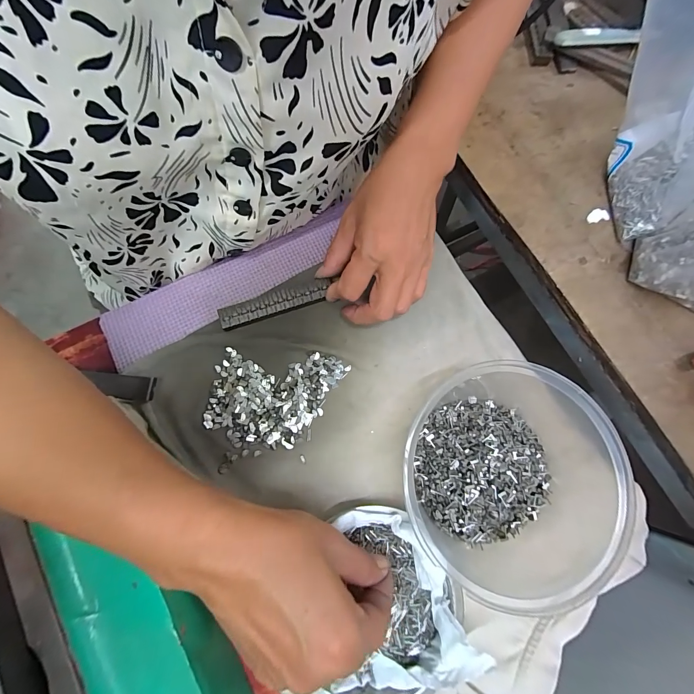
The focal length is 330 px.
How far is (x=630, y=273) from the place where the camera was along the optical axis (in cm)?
27.9

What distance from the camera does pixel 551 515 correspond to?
0.785 feet

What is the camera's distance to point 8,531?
7.51 inches

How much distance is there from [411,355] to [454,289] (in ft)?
0.262

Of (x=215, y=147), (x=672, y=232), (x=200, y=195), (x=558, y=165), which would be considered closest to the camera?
(x=215, y=147)

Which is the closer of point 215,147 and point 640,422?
point 215,147

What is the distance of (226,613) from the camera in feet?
0.509

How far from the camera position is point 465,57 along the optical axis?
0.776 ft

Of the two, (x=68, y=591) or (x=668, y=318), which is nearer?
(x=68, y=591)

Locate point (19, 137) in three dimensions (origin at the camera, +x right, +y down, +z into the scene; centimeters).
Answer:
(-14.8, -9.5, 14.9)

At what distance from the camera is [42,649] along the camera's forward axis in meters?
0.178

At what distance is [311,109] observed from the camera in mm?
177

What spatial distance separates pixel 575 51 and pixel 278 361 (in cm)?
42.9

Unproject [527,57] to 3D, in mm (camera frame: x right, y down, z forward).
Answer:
(183, -294, 333)

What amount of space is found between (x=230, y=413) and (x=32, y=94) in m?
0.206

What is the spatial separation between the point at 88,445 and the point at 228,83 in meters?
0.183

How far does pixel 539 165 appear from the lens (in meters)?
0.307

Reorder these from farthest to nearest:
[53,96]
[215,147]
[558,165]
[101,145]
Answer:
[558,165], [215,147], [101,145], [53,96]

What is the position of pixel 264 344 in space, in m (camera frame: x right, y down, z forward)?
(-0.070, -0.002, 0.280)

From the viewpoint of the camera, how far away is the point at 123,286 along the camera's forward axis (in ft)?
1.105

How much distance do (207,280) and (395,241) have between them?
0.565ft

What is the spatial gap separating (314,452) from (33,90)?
251mm
